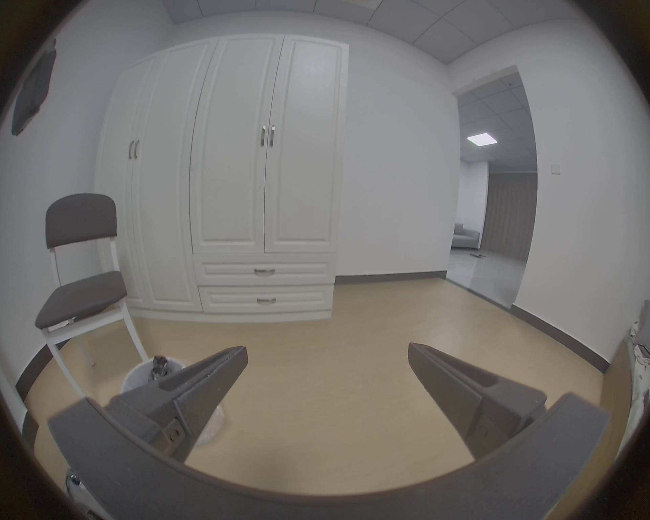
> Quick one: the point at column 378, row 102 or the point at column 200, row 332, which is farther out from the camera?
point at column 378, row 102
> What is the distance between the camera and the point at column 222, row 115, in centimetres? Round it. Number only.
65
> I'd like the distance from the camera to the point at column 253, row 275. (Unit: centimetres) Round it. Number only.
91
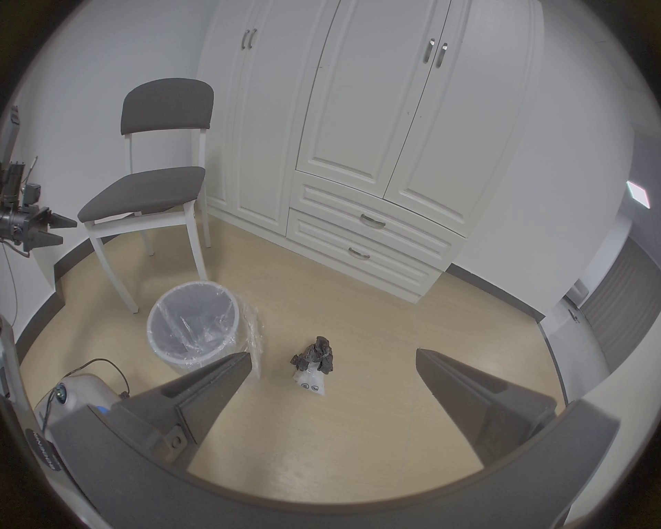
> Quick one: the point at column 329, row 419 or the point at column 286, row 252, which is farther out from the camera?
point at column 286, row 252
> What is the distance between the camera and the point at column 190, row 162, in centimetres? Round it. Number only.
101
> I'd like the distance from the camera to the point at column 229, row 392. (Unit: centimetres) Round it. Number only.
6
